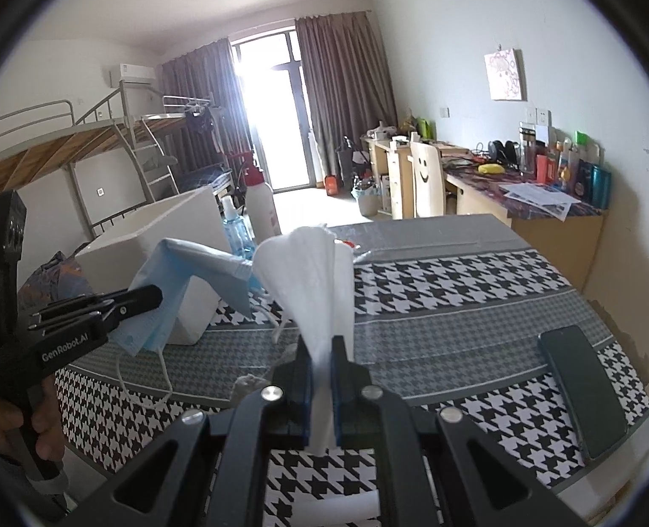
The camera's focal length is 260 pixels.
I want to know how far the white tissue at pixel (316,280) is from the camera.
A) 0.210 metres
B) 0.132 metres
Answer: B)
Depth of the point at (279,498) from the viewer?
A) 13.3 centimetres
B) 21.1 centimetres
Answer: A)
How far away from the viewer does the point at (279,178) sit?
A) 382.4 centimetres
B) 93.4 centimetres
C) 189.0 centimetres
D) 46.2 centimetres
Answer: A)
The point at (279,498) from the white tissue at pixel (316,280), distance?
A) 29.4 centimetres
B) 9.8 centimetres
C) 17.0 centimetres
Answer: C)
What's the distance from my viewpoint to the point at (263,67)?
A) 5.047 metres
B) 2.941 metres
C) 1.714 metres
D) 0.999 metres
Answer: B)
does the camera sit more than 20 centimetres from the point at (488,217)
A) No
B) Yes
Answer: B)
